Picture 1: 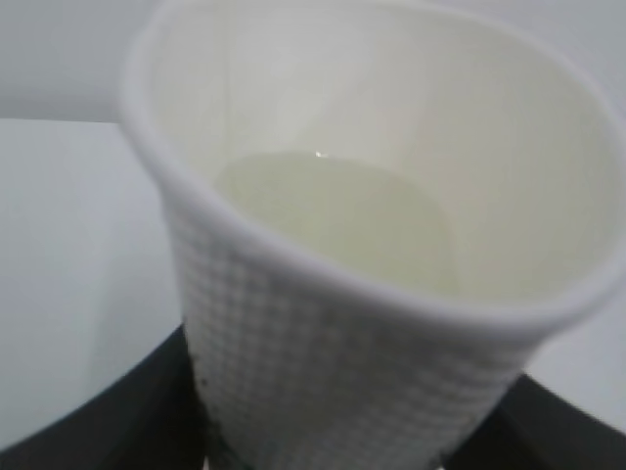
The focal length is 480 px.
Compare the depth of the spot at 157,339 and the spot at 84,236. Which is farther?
The spot at 84,236.
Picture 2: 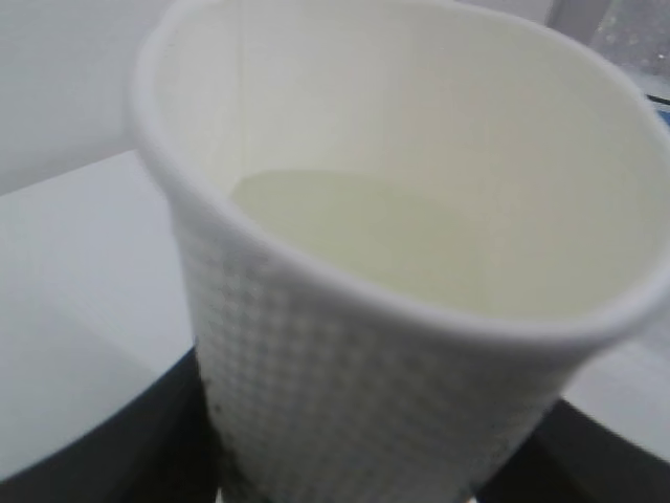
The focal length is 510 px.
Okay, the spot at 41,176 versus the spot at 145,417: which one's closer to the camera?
The spot at 145,417.
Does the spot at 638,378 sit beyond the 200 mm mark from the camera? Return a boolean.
True
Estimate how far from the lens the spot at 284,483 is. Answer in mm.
77 mm.
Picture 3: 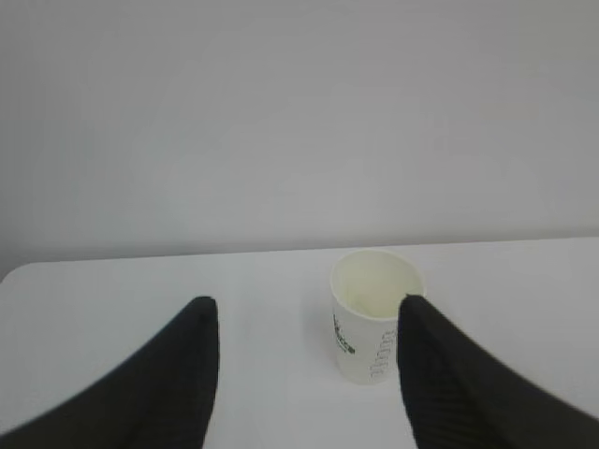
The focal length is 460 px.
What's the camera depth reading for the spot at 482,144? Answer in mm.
555 mm.
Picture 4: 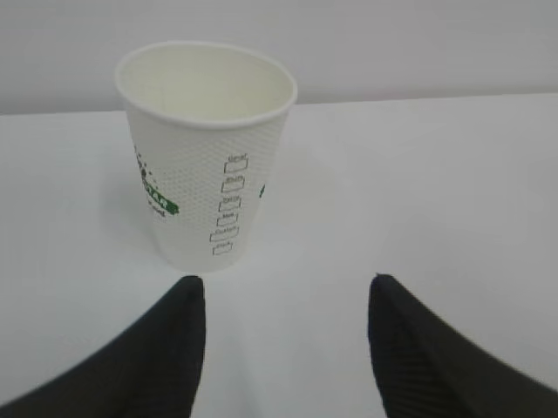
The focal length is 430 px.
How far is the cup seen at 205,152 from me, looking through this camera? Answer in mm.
187 mm.
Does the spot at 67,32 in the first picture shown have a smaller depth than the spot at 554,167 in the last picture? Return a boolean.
True
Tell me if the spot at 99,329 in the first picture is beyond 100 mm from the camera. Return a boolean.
True
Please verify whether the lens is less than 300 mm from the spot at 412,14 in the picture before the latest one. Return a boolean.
False
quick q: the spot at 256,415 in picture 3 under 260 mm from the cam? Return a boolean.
False
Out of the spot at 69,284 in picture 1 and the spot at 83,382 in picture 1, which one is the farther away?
The spot at 69,284 in picture 1.
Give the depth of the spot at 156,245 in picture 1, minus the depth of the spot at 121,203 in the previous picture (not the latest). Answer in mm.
-376 mm.
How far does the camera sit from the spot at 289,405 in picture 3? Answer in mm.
439 mm.
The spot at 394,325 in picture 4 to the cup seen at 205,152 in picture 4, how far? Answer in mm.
118 mm.
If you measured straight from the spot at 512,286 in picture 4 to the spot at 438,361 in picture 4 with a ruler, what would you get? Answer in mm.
244 mm.
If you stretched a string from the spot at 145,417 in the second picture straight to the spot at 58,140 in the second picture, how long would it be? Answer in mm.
308 mm.
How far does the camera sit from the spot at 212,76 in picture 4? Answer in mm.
247 mm.
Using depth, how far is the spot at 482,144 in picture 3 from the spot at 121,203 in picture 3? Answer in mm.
448 mm.
